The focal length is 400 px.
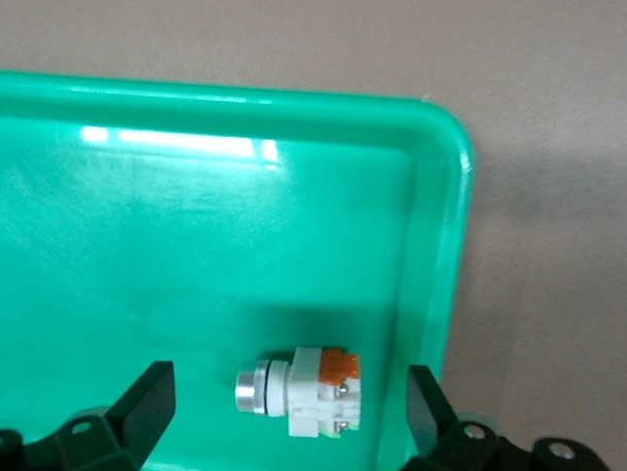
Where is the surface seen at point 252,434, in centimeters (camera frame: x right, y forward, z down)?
(-3.7, 23.6, 12.0)

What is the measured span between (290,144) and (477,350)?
14.9cm

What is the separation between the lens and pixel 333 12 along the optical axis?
187mm

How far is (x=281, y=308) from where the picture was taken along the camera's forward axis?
218 millimetres

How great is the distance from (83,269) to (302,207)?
0.430ft

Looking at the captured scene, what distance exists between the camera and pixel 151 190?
211mm

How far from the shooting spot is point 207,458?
24.3cm

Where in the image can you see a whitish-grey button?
[304, 390]

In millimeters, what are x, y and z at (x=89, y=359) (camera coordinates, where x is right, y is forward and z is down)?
(-134, 235, 74)

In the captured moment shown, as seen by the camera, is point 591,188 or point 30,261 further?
point 30,261

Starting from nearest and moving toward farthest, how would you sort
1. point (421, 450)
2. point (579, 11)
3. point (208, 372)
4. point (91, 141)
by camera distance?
point (421, 450) < point (579, 11) < point (91, 141) < point (208, 372)

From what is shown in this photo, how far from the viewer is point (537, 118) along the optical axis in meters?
0.19

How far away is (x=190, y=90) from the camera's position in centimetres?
17.3

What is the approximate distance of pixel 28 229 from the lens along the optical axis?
22.2cm

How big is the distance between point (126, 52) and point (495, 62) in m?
0.18

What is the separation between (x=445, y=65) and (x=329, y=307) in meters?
0.13

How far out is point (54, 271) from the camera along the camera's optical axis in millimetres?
226

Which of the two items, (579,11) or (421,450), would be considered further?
(579,11)
